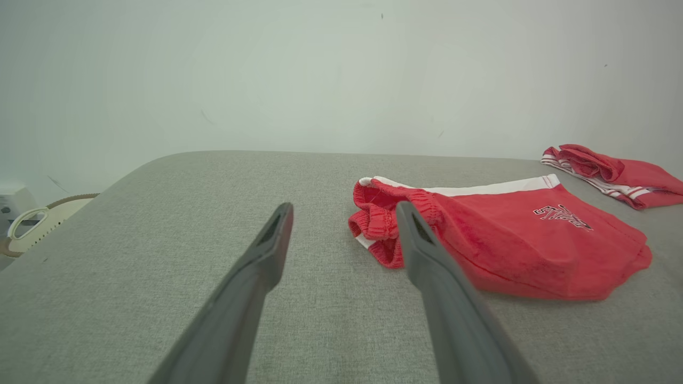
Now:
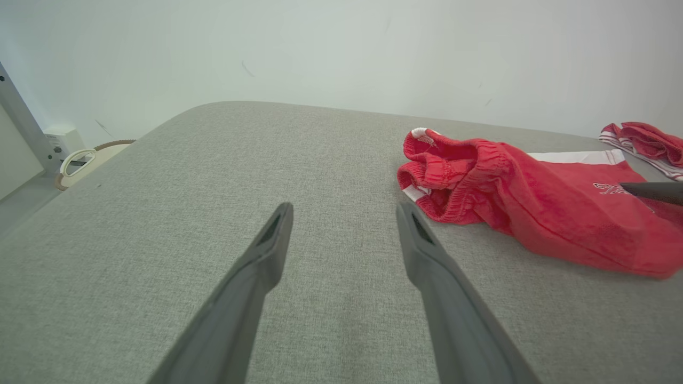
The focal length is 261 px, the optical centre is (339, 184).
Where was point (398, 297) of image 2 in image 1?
[352, 354]
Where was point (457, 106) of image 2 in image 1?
[411, 140]
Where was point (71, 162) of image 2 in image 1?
[22, 222]
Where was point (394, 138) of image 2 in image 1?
[350, 181]
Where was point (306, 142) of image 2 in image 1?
[262, 194]
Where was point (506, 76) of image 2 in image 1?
[452, 110]
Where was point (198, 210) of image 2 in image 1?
[148, 280]
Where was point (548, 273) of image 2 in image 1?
[495, 309]
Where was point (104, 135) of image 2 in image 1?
[57, 191]
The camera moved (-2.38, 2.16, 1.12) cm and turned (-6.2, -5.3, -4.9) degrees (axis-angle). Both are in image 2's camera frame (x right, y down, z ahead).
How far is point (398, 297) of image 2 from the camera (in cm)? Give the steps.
Match in image 1: (352, 354)
Lens distortion: small
Corrected for the turn = (352, 354) rotated by (6.2, 5.3, 4.9) degrees = (362, 319)
Disparity in x = 362 - 398 = -36 px
Pixels from centre = 362 - 339 = 23 px
Depth = (focal length * move right - pixels from centre * move ahead) / disparity = (261 * (-2.38) - 23 * 1.12) / (-36) = (-621.18 - 25.76) / (-36) = -646.94 / (-36) = 18.0 cm
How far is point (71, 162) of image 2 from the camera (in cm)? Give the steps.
Match in image 1: (22, 222)
Lens distortion: too large to triangulate
Estimated depth: about 62.1 cm
